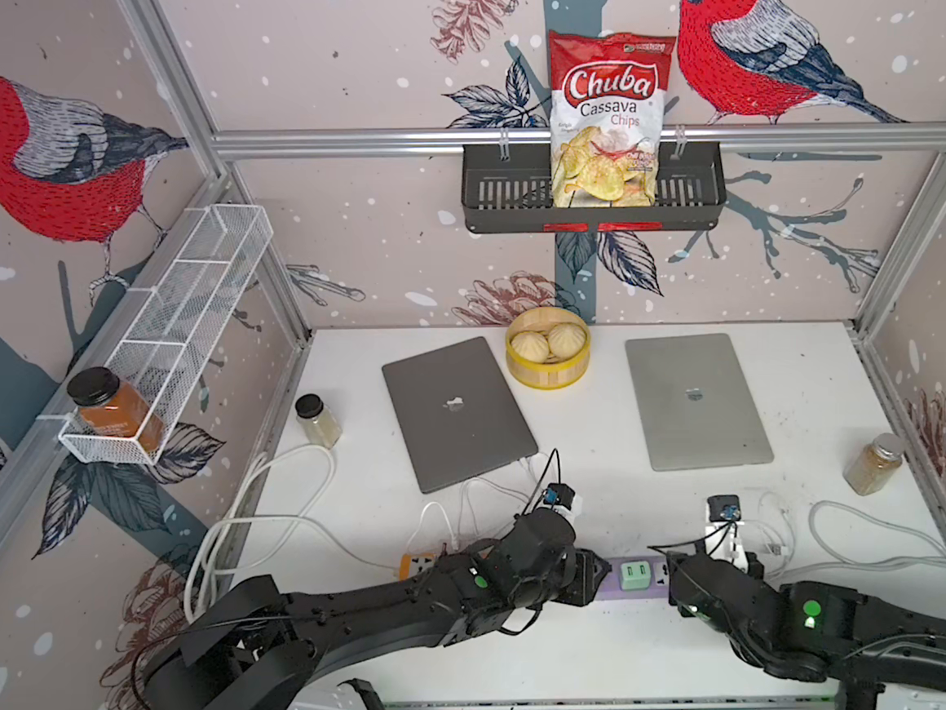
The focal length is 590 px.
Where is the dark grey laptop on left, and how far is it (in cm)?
(459, 419), 108.0 cm
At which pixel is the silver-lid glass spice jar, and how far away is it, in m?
(873, 465), 0.927 m
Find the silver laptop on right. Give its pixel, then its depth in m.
(696, 404), 1.091 m
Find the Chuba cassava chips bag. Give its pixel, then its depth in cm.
(607, 90), 86.6 cm
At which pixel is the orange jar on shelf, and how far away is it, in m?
(134, 401), 0.647 m
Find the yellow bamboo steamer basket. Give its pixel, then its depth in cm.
(548, 348), 113.1 cm
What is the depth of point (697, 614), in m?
0.593
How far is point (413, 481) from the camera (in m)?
0.995
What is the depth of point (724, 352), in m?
1.186
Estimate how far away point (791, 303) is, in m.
1.249
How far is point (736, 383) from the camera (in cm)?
113.0
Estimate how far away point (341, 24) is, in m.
0.831
